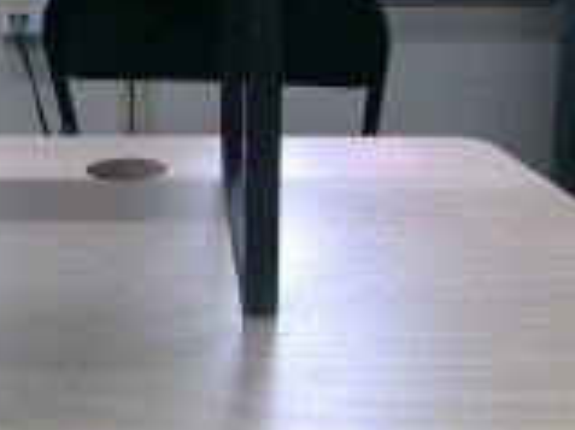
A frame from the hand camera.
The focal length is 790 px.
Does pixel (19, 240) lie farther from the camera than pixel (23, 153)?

nope

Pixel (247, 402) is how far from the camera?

25.1 centimeters.

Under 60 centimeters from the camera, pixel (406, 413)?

yep

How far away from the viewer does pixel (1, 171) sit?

Looks like 48.7 centimeters.

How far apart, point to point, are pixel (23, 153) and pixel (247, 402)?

I get 34.6 centimeters.

